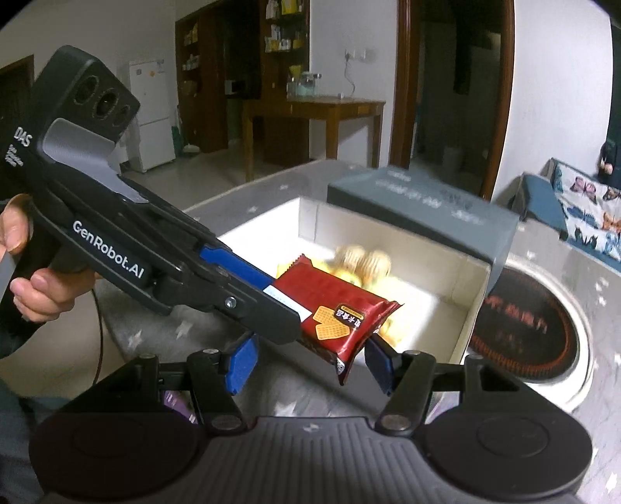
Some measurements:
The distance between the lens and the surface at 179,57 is 300 cm.
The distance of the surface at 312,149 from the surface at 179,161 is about 188 cm.
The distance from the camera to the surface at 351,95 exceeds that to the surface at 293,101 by 51 cm.
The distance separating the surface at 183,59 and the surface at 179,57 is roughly 10 cm.
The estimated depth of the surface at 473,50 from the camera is 244 cm.
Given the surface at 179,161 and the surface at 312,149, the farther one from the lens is the surface at 179,161.
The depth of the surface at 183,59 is 300 cm.
